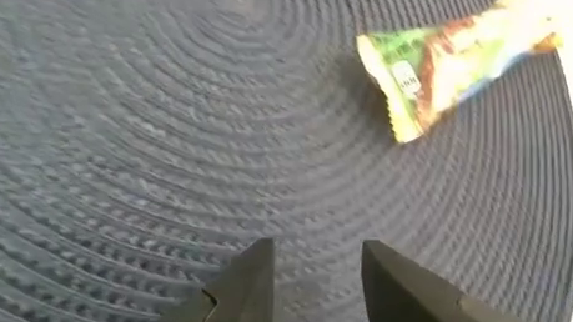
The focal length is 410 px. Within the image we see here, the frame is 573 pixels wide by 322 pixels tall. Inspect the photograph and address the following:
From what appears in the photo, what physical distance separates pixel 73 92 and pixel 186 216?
4.8cm

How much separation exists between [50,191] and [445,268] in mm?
137

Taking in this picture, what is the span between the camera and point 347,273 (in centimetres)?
13.6

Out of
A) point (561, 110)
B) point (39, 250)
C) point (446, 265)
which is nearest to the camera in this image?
point (39, 250)

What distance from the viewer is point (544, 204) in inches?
7.63

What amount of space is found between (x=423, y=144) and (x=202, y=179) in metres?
0.095

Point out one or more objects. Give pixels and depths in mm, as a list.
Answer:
- orange-green bar (455, 59): 168 mm

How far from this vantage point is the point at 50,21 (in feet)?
0.391

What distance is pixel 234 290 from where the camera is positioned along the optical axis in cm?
7.3

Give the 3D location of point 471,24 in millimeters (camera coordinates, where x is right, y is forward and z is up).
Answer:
(80, 180, 59)

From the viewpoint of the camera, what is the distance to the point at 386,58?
0.157m

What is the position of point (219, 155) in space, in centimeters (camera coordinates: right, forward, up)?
(-2.1, 12.9, 0.2)

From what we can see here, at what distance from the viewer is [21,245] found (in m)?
0.098

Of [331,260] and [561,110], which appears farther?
[561,110]

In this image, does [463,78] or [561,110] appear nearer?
[463,78]

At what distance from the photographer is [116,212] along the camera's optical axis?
110 mm

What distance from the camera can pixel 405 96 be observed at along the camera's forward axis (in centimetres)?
15.7

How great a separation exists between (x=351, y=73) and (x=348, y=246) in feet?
0.229
